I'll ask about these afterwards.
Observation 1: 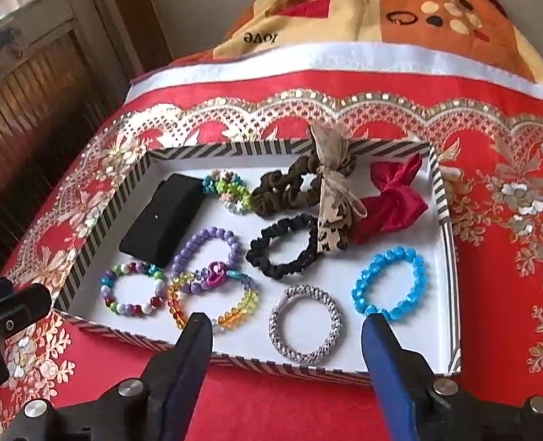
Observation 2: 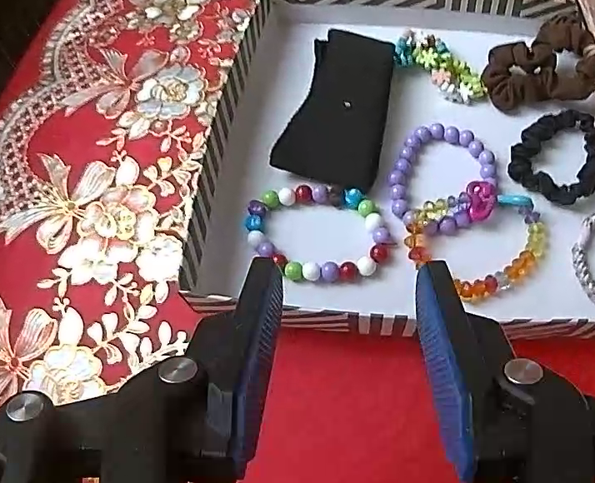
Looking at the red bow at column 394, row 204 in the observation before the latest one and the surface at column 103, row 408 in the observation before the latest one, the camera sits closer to the surface at column 103, row 408 in the observation before the latest one.
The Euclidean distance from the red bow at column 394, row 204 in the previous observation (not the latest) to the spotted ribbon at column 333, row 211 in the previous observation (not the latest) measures 58 millimeters.
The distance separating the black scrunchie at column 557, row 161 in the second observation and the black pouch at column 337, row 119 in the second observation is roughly 138 millimeters.
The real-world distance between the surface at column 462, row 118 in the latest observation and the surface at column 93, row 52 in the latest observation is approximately 287 millimeters.
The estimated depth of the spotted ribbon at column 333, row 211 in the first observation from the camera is 268 millimeters.
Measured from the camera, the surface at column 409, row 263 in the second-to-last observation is 262 millimeters away.
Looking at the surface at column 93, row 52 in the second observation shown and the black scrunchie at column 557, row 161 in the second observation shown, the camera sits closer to the black scrunchie at column 557, row 161 in the second observation shown.
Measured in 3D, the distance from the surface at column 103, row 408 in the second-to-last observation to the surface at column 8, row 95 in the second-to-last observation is 658 millimeters.
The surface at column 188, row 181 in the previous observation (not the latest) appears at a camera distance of 357 millimeters.
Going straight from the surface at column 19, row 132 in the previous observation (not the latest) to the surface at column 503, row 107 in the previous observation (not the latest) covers 789 millimeters.
